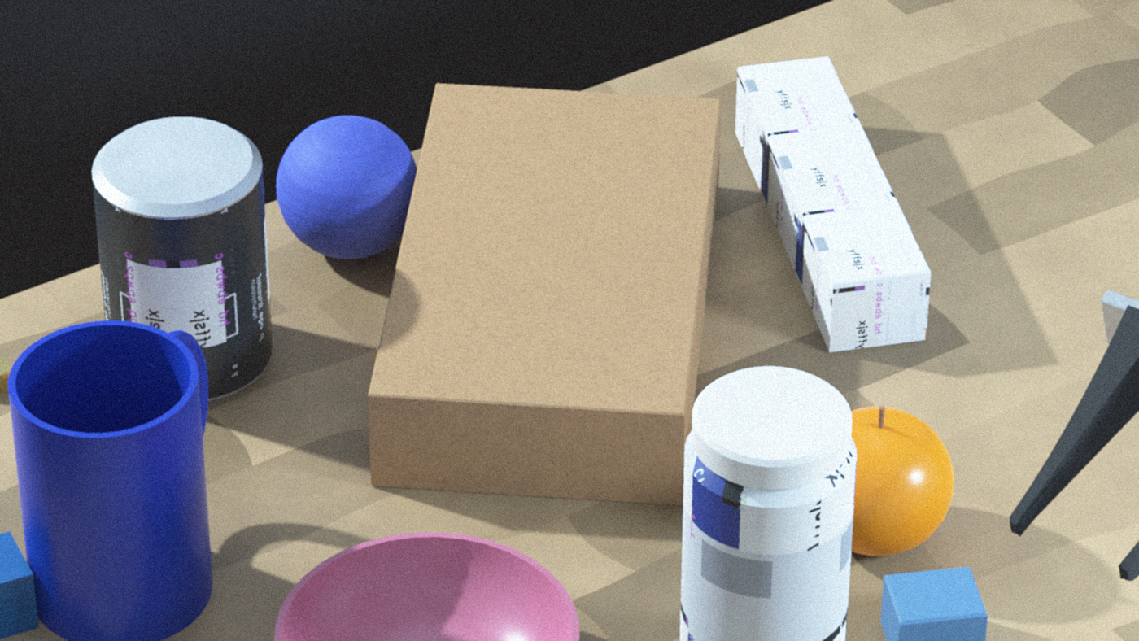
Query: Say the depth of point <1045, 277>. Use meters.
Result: Its depth is about 1.84 meters.
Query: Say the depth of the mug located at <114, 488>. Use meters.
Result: Its depth is about 1.58 meters.
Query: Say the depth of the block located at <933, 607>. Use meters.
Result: Its depth is about 1.62 meters.
